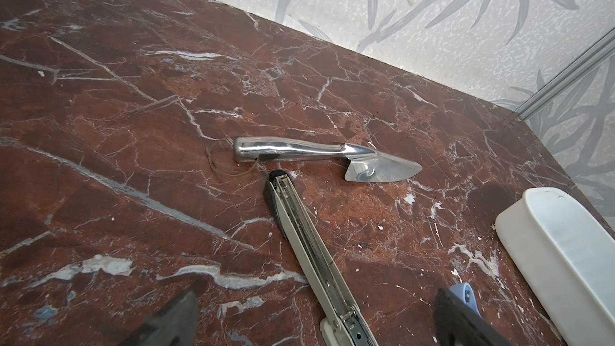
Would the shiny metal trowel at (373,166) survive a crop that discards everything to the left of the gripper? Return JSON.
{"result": "yes"}

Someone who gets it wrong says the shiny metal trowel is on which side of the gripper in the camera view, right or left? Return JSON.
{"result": "left"}

